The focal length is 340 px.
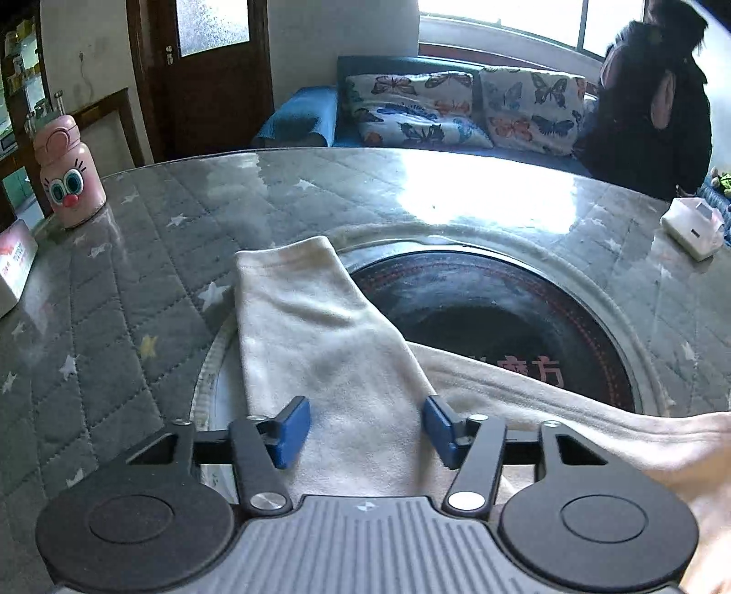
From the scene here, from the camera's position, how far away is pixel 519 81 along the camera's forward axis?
1.227 m

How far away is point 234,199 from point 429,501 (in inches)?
13.30

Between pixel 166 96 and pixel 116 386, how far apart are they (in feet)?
7.522

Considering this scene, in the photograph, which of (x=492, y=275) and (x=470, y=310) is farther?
(x=492, y=275)

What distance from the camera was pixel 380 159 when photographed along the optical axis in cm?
38.1

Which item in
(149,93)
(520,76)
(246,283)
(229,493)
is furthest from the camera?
(149,93)

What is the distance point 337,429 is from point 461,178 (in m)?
0.316

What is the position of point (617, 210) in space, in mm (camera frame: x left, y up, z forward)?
(-330, 146, 342)

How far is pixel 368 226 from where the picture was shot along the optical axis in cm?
28.0

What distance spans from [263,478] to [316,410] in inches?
3.71

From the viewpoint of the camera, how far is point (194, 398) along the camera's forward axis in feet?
0.556

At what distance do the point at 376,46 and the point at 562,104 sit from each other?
3.263 ft

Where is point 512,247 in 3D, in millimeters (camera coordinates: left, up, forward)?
(-125, 64, 269)

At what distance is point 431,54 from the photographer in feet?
4.777

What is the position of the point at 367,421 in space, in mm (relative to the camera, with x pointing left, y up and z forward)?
(0, -48, 158)

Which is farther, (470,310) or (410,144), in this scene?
(410,144)

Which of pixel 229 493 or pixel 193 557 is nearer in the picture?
pixel 193 557

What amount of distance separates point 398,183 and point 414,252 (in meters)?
0.121

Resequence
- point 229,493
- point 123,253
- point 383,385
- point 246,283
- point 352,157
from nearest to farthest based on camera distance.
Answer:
point 229,493 → point 383,385 → point 246,283 → point 123,253 → point 352,157

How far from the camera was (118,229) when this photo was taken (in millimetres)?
292

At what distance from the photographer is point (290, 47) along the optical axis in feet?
4.220

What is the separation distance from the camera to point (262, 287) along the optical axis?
218 mm

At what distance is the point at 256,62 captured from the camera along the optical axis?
1394 millimetres
